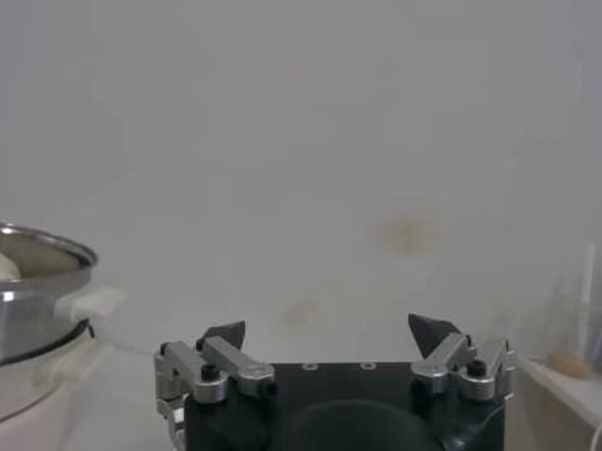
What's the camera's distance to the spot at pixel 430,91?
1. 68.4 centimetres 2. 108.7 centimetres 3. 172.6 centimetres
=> 1.
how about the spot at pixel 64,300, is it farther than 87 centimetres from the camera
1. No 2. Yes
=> 1.
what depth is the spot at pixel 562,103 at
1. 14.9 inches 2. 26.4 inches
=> 2.
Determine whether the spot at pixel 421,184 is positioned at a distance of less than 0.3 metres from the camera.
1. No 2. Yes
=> 1.
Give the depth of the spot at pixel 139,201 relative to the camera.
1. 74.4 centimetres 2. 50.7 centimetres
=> 1.
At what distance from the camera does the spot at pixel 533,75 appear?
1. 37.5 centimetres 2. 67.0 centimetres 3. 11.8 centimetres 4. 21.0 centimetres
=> 2.
